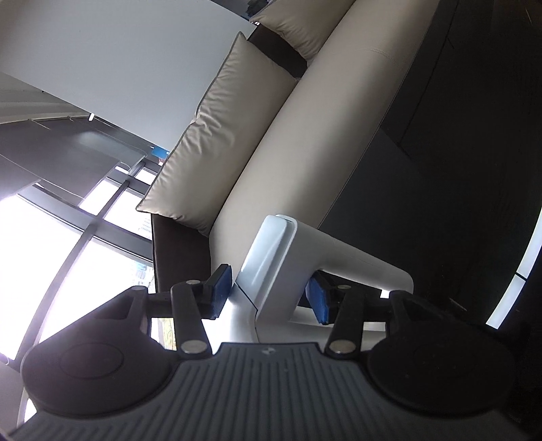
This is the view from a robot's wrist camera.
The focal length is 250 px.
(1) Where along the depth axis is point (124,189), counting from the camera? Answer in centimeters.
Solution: Approximately 319.8 centimeters.
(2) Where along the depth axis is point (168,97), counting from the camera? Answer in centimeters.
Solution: Approximately 130.2 centimeters.
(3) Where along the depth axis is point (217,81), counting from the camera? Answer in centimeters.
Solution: Approximately 111.7 centimeters.
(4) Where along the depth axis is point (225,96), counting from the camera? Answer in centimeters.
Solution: Approximately 110.3 centimeters.
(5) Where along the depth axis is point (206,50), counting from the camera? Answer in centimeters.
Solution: Approximately 124.1 centimeters.
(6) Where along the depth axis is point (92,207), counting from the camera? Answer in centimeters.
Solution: Approximately 222.9 centimeters.
